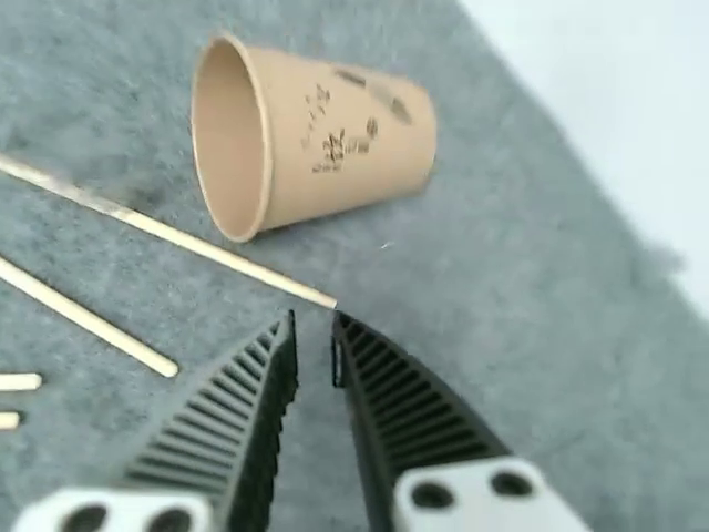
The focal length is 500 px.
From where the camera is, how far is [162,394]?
20.5 centimetres

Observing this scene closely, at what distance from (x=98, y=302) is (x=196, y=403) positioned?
5.10 inches

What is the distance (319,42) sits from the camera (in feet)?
0.864

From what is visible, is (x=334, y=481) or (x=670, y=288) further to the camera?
(x=670, y=288)

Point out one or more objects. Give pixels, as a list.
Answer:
- paper cup (316, 137)
- wooden chopstick (167, 229)

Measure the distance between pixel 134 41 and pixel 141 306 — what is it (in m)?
0.122

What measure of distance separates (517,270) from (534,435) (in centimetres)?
8.8

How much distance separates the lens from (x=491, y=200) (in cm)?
28.1

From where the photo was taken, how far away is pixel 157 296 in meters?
0.212

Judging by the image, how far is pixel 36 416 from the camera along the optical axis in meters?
0.188

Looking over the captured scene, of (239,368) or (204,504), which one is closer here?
(204,504)

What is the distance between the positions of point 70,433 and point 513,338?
8.42 inches

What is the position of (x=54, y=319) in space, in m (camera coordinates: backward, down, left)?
(-0.194, 0.022, 0.110)

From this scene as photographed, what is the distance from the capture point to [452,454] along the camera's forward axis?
85 millimetres

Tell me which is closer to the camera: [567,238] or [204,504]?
[204,504]

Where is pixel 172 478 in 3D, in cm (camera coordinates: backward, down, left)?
(-8.0, 3.4, 2.7)

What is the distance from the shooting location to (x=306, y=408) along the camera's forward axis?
0.226 m

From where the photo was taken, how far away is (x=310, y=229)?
0.242 m
